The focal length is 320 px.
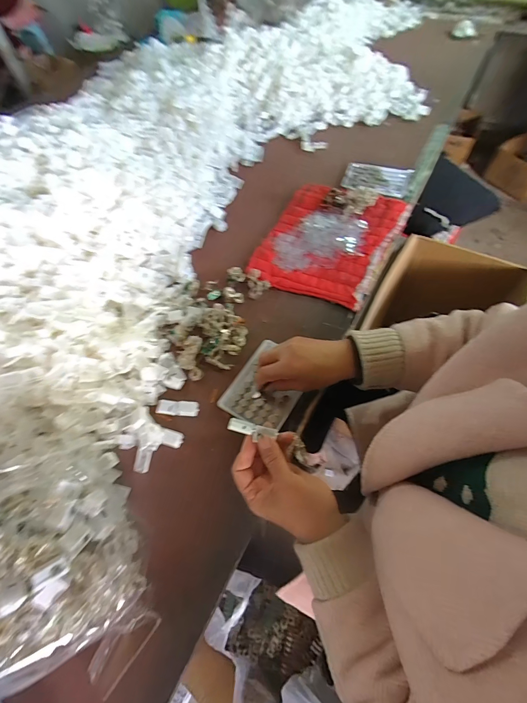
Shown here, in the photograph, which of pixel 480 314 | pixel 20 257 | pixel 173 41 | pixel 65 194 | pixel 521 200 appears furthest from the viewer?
pixel 521 200

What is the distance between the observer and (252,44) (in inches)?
34.83

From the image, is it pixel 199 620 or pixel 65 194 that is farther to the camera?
pixel 65 194

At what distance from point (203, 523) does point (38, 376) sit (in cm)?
27.7

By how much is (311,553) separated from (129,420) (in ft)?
0.948

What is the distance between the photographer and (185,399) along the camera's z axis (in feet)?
1.578

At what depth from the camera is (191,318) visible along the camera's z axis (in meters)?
0.533

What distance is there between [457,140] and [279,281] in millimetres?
1895

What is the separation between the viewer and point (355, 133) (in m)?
0.836

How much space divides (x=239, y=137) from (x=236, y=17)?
0.867m

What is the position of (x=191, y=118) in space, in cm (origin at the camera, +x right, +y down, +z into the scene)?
(-15.9, -51.2, 71.1)

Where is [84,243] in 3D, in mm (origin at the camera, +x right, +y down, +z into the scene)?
(-293, -175, 527)

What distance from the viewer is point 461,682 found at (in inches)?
7.56

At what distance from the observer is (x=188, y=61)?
815 mm

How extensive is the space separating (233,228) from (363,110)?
1.768 feet

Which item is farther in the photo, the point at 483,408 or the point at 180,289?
the point at 180,289

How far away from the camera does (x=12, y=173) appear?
530mm

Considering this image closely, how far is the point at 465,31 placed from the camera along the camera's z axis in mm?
1148

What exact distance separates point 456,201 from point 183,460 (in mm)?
1162

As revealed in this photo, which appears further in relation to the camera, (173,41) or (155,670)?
(173,41)

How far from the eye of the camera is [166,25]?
1.130 meters

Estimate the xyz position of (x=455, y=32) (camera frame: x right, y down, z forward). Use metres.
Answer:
(0.695, -1.153, 1.167)

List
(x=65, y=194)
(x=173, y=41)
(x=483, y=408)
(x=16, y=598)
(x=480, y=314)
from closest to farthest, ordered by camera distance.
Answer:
1. (x=483, y=408)
2. (x=16, y=598)
3. (x=480, y=314)
4. (x=65, y=194)
5. (x=173, y=41)
